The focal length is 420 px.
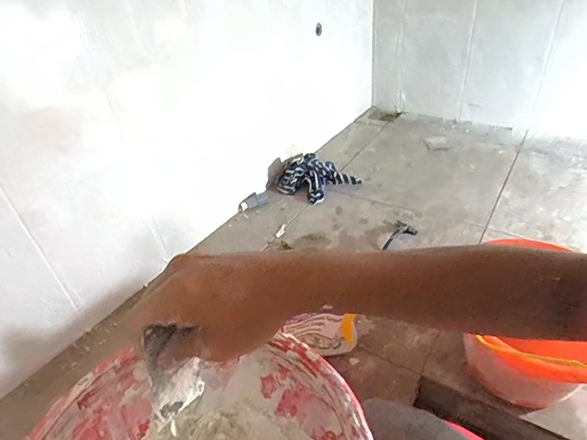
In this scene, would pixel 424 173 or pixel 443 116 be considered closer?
pixel 424 173

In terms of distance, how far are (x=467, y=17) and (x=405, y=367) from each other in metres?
1.208

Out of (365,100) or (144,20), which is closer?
(144,20)

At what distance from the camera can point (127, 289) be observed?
3.393 feet

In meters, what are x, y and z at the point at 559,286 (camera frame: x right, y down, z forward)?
(0.224, 0.056, 0.350)

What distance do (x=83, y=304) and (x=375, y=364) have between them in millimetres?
660

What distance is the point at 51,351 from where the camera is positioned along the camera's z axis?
90.5 centimetres

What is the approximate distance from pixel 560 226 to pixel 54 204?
1.247 meters

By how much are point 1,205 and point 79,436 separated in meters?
0.552

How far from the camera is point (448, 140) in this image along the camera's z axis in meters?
1.545

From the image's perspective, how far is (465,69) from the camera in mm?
1495

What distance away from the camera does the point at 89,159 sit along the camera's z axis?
2.927 ft

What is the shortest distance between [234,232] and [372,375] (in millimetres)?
579

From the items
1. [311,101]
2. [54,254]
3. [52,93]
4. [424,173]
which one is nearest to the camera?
[52,93]

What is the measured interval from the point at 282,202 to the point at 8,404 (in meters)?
0.828

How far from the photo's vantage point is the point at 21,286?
2.717 feet

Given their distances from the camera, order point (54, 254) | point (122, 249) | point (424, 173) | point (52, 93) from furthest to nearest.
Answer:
point (424, 173) > point (122, 249) > point (54, 254) > point (52, 93)

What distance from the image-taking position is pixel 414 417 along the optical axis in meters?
0.569

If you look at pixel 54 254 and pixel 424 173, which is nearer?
pixel 54 254

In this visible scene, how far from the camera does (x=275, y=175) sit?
4.498 feet

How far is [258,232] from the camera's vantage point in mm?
1200

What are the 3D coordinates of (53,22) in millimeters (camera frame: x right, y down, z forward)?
(-427, -350, 740)

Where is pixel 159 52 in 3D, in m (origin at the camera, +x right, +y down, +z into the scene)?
(-0.304, -0.378, 0.942)
